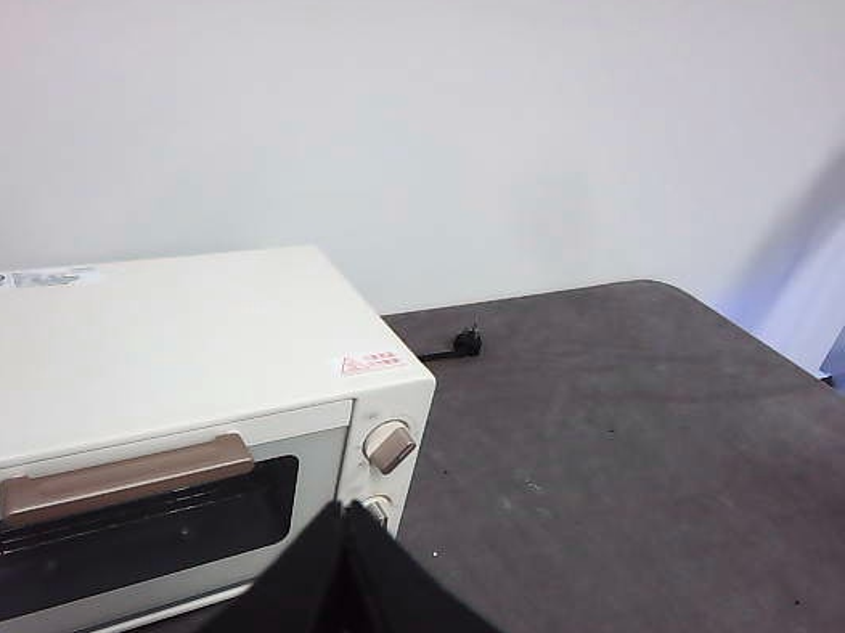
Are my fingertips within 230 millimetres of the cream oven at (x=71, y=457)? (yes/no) No
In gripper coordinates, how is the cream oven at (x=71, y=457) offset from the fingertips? Left by 148 millimetres, then down by 106 millimetres, then forward by 249 millimetres
